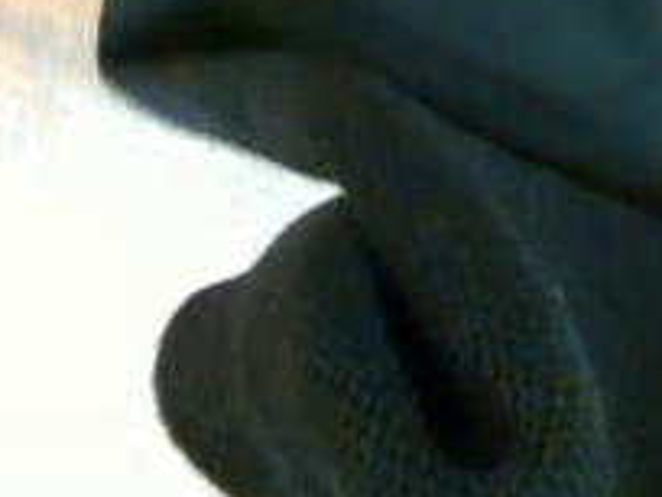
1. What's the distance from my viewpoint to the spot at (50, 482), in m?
The camera is 0.211 metres from the spot at (50, 482).
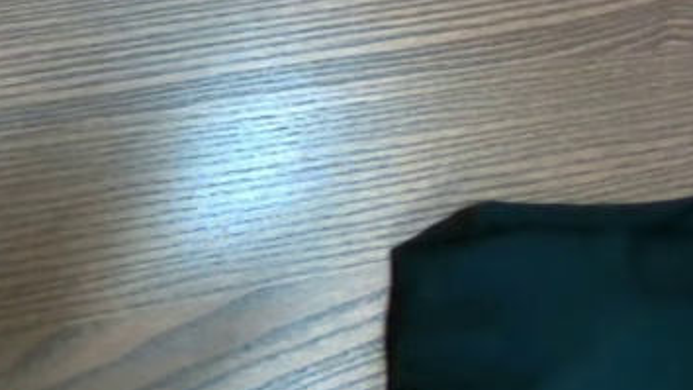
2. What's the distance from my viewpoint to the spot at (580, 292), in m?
The camera is 0.297 metres from the spot at (580, 292).
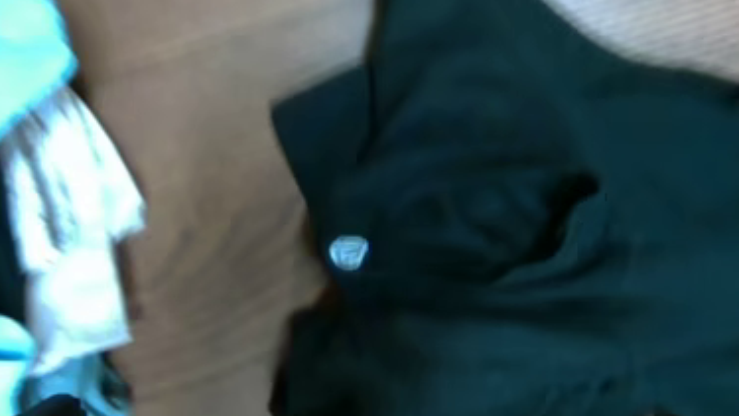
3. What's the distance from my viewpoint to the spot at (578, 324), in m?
The camera is 0.311 metres from the spot at (578, 324).
